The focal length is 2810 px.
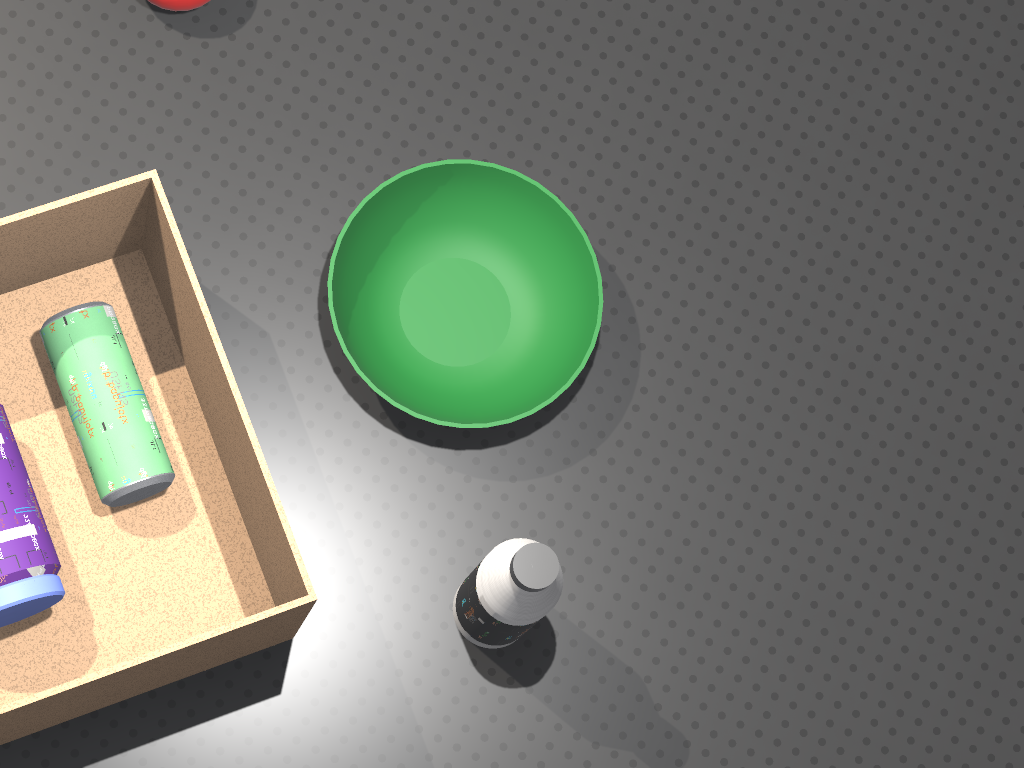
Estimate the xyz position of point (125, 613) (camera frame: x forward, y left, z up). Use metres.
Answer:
(1.921, 0.264, -0.157)

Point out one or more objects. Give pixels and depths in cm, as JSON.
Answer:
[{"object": "bowl", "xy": [465, 293], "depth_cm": 201.3}, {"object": "can", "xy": [107, 403], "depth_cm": 189.8}]

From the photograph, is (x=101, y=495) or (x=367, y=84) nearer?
(x=101, y=495)

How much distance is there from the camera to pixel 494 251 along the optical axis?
6.631 ft

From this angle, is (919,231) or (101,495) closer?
(101,495)

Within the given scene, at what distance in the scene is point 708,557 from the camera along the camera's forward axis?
2.001m

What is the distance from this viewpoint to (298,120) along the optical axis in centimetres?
202.7

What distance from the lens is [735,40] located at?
6.883 feet

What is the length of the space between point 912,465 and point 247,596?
493mm

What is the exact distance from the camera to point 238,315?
1.986m

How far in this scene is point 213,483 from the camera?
1952 mm

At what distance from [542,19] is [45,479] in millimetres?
501

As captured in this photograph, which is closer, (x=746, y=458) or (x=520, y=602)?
(x=520, y=602)

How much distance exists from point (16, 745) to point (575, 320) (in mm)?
486

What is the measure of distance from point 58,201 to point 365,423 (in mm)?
295

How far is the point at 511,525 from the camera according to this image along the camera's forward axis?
1.983 meters

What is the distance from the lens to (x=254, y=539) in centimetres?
192.6

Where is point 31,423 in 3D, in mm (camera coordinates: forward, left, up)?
(1940, 332, -27)
